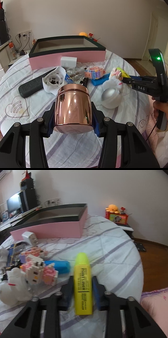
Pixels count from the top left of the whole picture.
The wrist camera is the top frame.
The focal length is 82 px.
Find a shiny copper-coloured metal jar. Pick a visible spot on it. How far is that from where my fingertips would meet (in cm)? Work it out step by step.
Where the fingertips would meet: at (72, 104), depth ≈ 13.1 cm
Shiny copper-coloured metal jar: at (73, 105), depth ≈ 8.3 cm
Ahead = object depth - fingertip depth = 8.3 - 13.1 = -4.8 cm
Right of the fingertips ≈ 0.2 cm
Down from the fingertips ≈ -1.1 cm
Total distance = √(ahead² + right² + down²) = √((-4.8)² + 0.2² + (-1.1)²) = 4.9 cm
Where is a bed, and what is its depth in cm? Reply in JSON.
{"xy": [120, 119], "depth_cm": 13.2}
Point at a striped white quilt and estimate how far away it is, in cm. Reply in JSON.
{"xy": [12, 80], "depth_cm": 21.0}
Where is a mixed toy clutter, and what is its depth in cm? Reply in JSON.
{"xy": [94, 74], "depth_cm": 19.8}
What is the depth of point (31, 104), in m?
0.156
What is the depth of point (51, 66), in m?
0.266
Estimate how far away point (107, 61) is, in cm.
30.5
